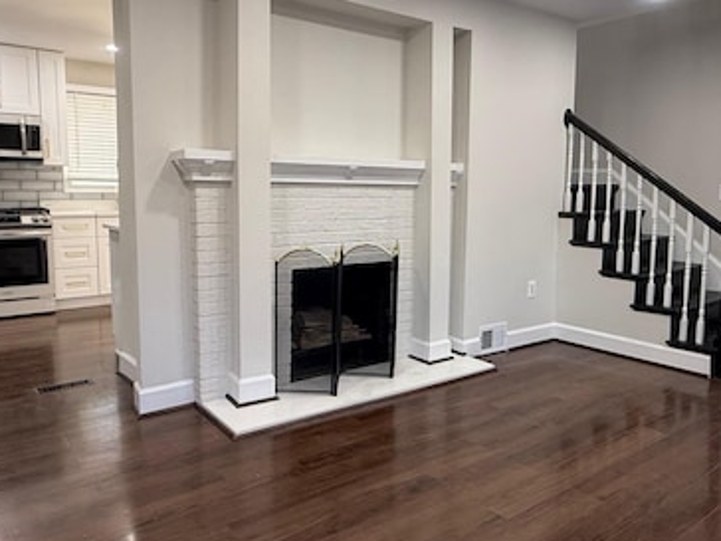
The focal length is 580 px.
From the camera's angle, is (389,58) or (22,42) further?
(22,42)

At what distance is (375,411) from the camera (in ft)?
10.8

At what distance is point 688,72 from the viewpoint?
4.78 metres

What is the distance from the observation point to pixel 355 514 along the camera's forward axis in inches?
89.4

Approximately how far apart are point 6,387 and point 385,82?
310 cm

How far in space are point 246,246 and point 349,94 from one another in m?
1.32

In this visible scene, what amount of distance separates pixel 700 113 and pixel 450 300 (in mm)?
2654

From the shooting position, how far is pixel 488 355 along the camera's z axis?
4.37 m

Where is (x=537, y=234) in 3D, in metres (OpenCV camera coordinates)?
(1.43, -0.29, 4.65)

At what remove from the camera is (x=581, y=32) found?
560 cm

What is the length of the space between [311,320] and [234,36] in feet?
5.44

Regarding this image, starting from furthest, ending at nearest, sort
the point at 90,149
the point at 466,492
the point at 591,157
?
1. the point at 90,149
2. the point at 591,157
3. the point at 466,492

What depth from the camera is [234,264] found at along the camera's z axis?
3212mm

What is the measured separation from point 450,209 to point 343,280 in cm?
100

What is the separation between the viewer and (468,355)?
4.26 metres

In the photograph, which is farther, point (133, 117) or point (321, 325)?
point (321, 325)

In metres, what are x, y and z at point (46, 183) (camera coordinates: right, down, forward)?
(-3.26, -0.92, 6.08)

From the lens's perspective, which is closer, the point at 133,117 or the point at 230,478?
the point at 230,478

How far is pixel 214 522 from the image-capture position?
2205 mm

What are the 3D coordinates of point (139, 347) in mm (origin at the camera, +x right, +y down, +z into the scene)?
(-1188, 411, 3176)

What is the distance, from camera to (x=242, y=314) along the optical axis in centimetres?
322

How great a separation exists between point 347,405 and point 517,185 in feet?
7.28

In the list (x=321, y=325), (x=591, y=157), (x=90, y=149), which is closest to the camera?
(x=321, y=325)
